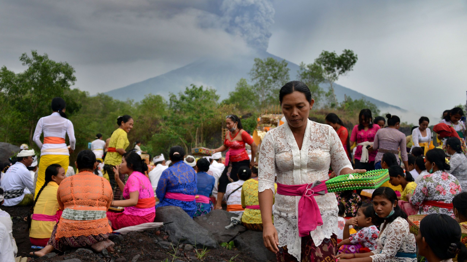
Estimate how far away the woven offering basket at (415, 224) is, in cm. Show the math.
Edges: (416, 214), (416, 235)
Physical size ≈ 19.5 cm
Size in the image = 235 − 214 = 21 px
Focal length ≈ 330 px
Depth = focal length × physical size ÷ size in the image = 330 × 19.5 ÷ 21 = 306.4 cm
